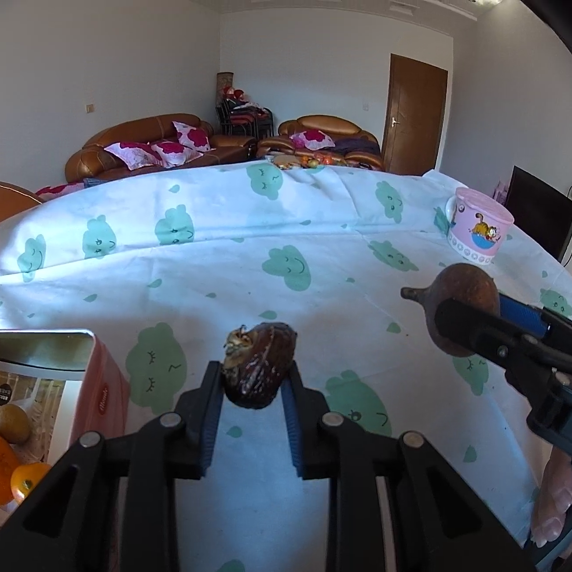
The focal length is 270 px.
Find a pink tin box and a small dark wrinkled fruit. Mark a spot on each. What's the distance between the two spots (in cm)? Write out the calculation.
Pink tin box: at (101, 396), depth ≈ 11.4 cm
Small dark wrinkled fruit: at (260, 368), depth ≈ 10.2 cm
Difference across the image ≈ 8.2 cm
Depth difference = 11.4 − 10.2 = 1.2 cm
Distance = √(difference across the image² + depth difference²) = √(8.2² + 1.2²) = 8.3 cm
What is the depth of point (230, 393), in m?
0.10
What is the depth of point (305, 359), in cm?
17.2
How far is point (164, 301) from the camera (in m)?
0.21
